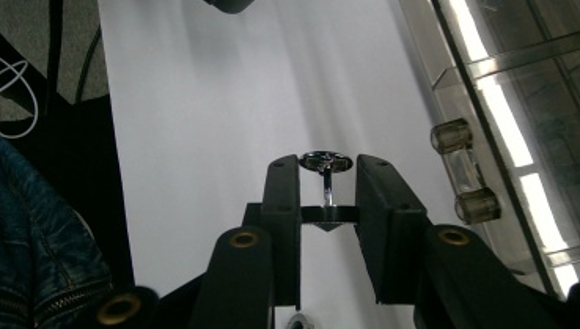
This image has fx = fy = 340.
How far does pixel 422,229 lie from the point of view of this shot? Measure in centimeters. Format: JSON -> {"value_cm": 7.2}
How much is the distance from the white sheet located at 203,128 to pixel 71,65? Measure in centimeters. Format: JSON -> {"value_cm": 101.3}
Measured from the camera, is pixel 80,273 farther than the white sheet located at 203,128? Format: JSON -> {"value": true}
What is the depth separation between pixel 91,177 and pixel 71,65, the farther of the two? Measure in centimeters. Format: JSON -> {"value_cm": 68.4}
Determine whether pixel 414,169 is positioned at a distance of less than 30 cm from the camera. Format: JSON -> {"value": true}
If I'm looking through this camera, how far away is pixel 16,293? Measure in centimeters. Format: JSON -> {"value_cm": 22.0}
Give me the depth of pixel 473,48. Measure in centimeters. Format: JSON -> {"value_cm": 20.8}
